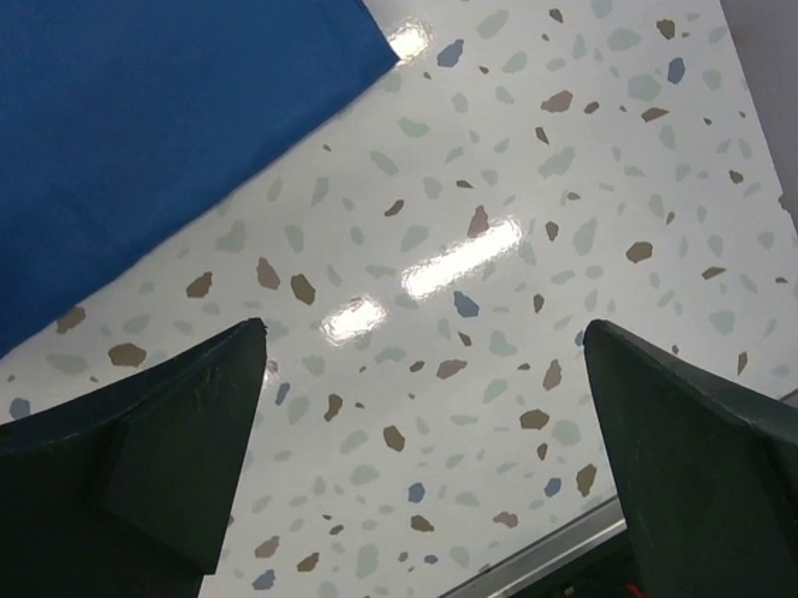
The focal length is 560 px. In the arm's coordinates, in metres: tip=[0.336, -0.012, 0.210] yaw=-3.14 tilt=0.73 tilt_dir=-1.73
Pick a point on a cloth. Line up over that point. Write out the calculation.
Cloth: pixel (150, 57)
Spot straight below the gripper: (382, 246)
Error right in the picture: about -0.125 m
Error up in the picture: about 0.106 m
Picture right, in the arm's axes = (cos(yaw), sin(yaw)) = (cos(-3.14), sin(-3.14)) = (-1.000, -0.002)
Picture up, in the arm's axes = (-sin(yaw), cos(yaw)) = (0.002, -1.000)
Move = error right * picture right + error up * picture up = -0.125 * (-1.000, -0.002) + 0.106 * (0.002, -1.000) = (0.125, -0.106) m
Goal = tip + move = (0.336, -0.012) + (0.125, -0.106) = (0.461, -0.118) m
Distance to move = sqrt(0.125^2 + (-0.106)^2) = 0.164 m
Already lined up (within 0.02 m)? 0.164 >= 0.02, so no
